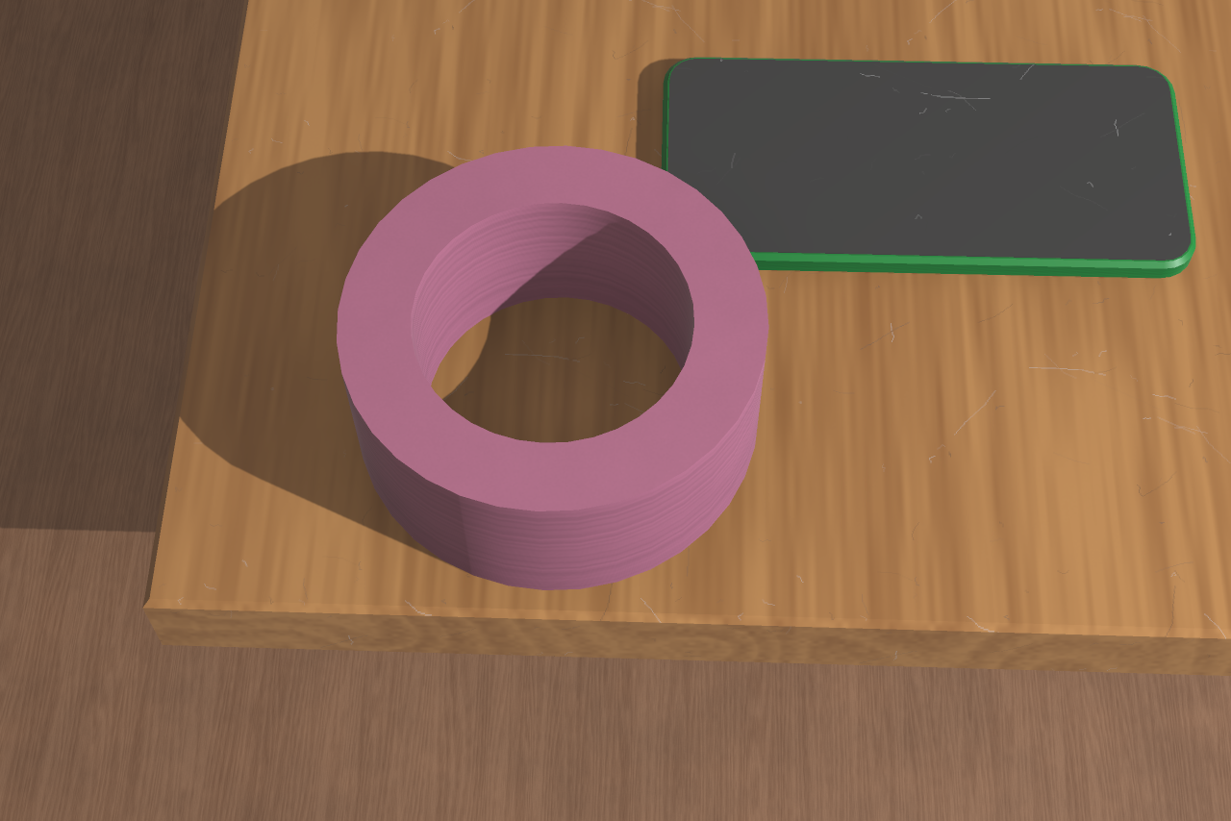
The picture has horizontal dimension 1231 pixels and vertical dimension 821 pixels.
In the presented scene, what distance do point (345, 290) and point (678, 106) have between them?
0.138 m

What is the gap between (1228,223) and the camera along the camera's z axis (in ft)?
1.953

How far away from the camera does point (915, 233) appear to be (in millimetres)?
584

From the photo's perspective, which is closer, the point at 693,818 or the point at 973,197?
the point at 973,197

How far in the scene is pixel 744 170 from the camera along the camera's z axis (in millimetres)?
596

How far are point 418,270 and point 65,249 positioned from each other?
0.990 metres

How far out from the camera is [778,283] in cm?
58.5

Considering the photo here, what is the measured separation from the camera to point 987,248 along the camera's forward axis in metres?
0.581

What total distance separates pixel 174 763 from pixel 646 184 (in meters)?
0.818

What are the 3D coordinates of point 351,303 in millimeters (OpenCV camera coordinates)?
(-71, -29, 526)

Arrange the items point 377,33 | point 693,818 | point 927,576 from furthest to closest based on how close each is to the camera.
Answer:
point 693,818 > point 377,33 > point 927,576

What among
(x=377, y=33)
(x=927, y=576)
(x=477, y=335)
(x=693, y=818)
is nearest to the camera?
(x=927, y=576)

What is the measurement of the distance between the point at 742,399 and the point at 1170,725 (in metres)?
0.844

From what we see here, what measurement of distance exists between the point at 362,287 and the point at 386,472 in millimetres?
51

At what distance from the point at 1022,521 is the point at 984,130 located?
13.1 centimetres

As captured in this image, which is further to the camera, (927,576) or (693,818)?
(693,818)

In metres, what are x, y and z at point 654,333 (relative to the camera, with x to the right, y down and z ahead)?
(0.012, -0.023, 0.577)

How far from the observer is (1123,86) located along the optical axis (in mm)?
611

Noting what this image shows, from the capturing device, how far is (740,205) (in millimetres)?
590

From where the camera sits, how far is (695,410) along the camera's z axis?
0.509 meters

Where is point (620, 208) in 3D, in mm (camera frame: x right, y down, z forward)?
(1, -56, 541)

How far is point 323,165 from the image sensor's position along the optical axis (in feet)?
1.995

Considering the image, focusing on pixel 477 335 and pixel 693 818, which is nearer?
pixel 477 335
